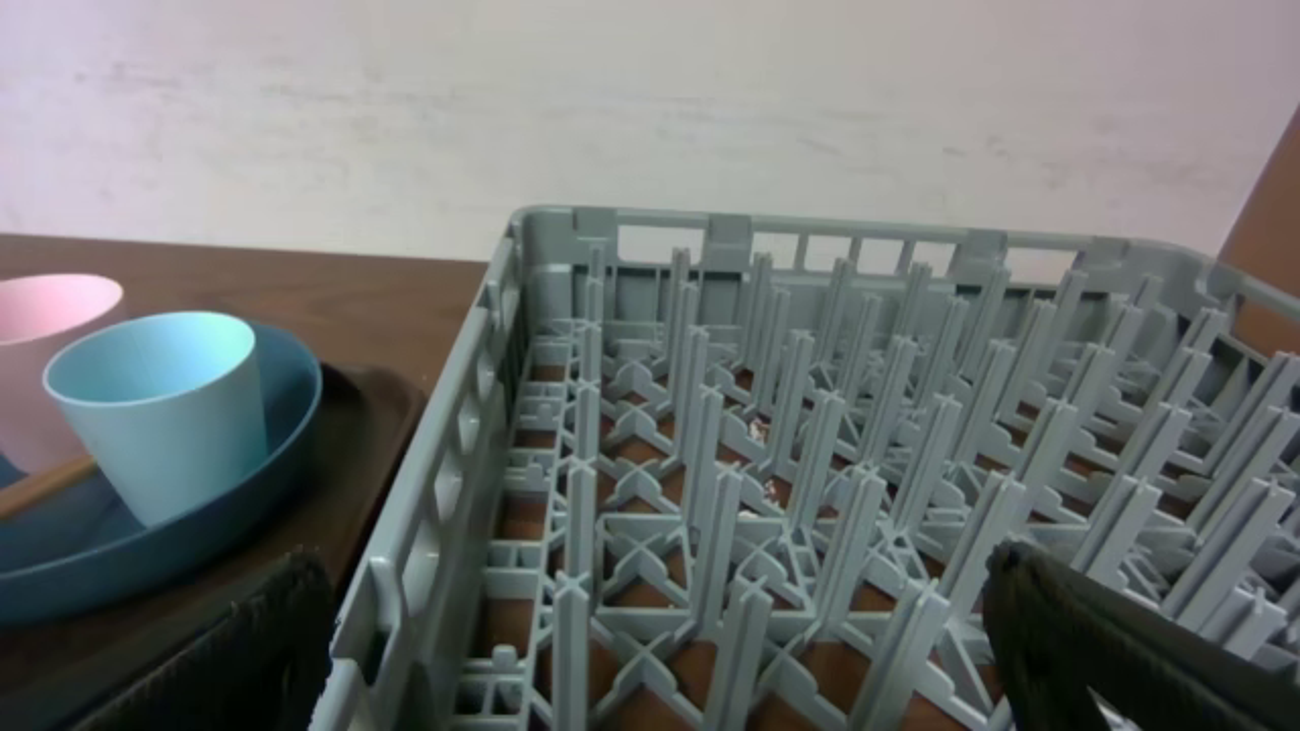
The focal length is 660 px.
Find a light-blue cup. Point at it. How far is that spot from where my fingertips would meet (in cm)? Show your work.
Where the fingertips would meet: at (642, 604), depth ≈ 9.5 cm
Light-blue cup: at (191, 364), depth ≈ 30.7 cm
Forward = object depth − fingertip depth = 30.7 − 9.5 = 21.2 cm
Right of the fingertips ≈ -21.2 cm
Down from the fingertips ≈ -3.4 cm
Straight-line distance = √(forward² + right² + down²) = √(21.2² + (-21.2)² + (-3.4)²) = 30.2 cm
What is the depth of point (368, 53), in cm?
52.4
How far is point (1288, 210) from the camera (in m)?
0.543
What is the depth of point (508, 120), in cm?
55.0
